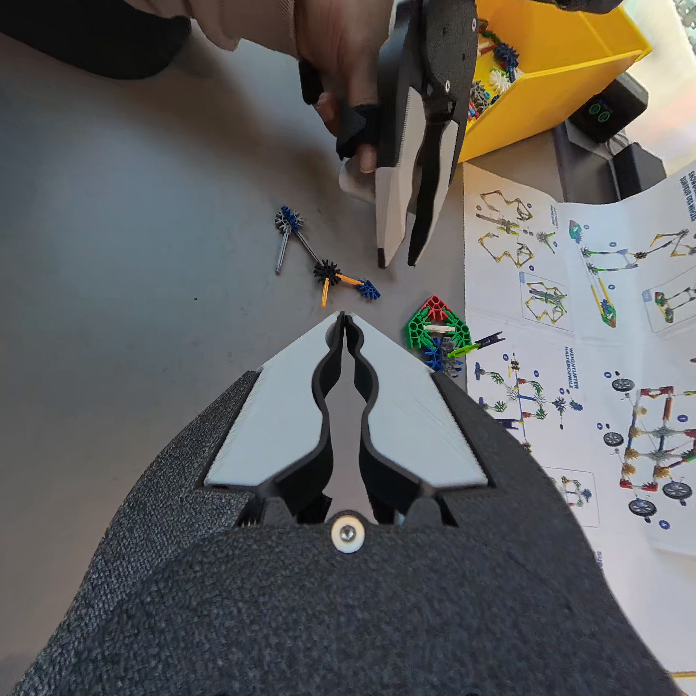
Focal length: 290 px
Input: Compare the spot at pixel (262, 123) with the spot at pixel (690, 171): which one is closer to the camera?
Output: The spot at pixel (262, 123).
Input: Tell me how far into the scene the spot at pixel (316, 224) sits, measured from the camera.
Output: 0.250 metres.
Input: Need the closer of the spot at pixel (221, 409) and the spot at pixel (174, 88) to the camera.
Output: The spot at pixel (221, 409).
